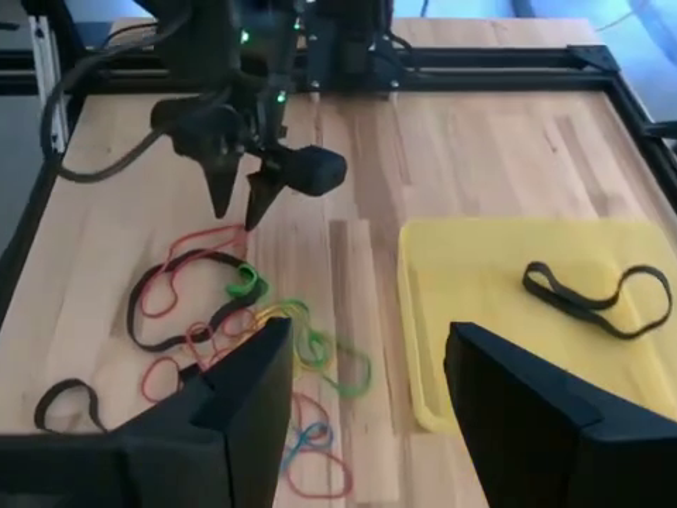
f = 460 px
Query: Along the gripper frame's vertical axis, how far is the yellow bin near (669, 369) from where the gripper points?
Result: Down by 19.0 cm
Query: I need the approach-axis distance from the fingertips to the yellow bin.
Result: About 26.1 cm
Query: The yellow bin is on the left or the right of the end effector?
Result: Right
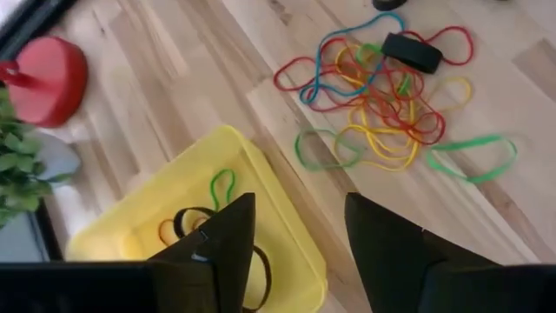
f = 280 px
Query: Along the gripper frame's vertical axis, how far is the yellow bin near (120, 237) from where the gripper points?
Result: Down by 17.3 cm
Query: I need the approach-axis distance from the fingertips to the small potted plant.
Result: About 22.5 cm
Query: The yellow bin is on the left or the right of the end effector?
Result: Left
